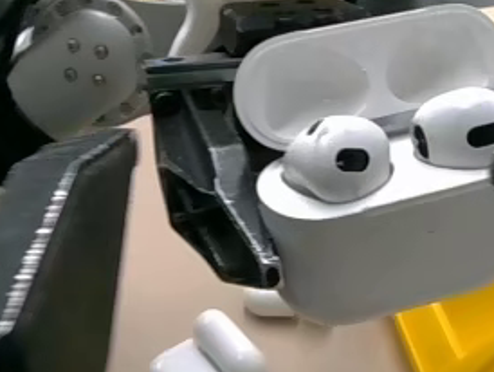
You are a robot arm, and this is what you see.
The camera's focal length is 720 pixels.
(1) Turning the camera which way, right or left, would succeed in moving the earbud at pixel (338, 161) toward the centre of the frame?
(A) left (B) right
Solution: B
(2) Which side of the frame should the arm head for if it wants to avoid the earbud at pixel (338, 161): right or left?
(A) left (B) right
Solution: A
